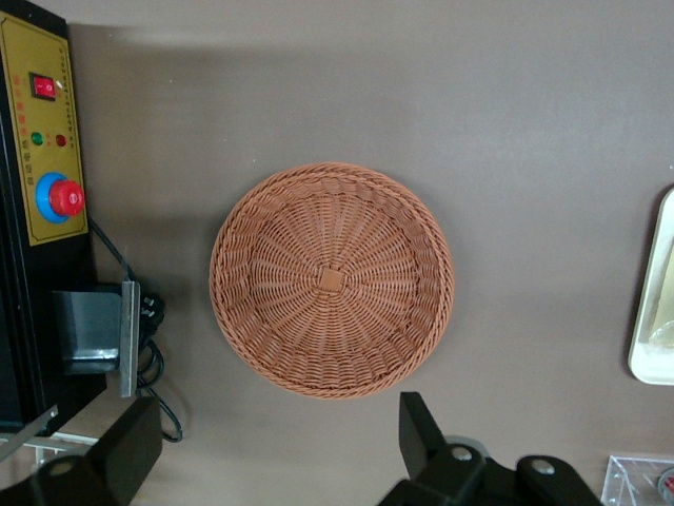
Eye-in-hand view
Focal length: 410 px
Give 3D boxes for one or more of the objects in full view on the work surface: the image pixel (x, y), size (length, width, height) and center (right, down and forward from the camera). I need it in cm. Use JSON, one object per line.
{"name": "round wicker basket", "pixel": [329, 279], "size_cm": [28.3, 28.2, 5.8], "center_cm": [-0.7, 3.7, 51.5]}

